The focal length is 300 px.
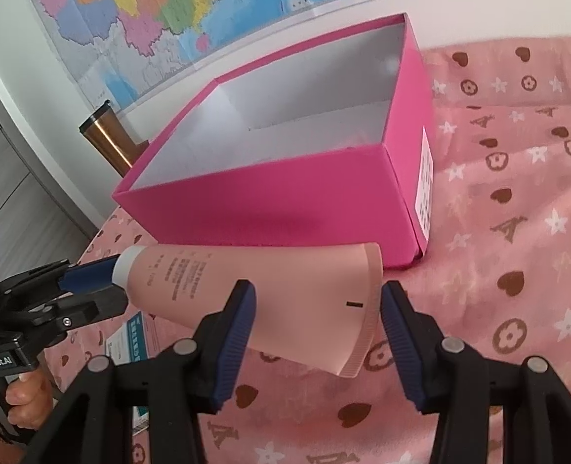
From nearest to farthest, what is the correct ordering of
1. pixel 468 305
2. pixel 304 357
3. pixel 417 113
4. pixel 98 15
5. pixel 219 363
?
pixel 219 363, pixel 304 357, pixel 468 305, pixel 417 113, pixel 98 15

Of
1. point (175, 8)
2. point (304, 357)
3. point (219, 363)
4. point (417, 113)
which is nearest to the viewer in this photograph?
point (219, 363)

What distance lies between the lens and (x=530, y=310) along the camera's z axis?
0.425 feet

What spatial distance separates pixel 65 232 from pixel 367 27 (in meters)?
1.557

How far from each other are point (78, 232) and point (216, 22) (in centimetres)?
136.5

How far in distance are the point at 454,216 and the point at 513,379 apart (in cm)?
16.3

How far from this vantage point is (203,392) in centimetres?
6.8

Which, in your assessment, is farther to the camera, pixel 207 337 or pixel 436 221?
pixel 436 221

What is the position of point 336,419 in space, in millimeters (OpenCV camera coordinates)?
(27, 110, 152)

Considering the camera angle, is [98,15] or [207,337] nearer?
[207,337]

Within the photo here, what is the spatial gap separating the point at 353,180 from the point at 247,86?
0.324 metres

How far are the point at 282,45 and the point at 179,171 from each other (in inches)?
8.94

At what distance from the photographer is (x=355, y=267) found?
125 millimetres

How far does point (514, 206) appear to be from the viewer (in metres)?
0.174

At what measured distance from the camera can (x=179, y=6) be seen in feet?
1.208

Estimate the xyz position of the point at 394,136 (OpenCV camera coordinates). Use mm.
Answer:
(52, -46, 135)

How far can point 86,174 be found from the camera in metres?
1.118

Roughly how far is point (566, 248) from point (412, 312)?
0.476ft

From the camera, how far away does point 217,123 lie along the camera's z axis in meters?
0.420

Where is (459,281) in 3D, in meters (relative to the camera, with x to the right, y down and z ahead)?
(0.108, 0.033, 0.168)

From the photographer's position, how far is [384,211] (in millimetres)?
157

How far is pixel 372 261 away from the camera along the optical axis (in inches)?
4.98

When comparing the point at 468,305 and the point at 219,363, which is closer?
the point at 219,363
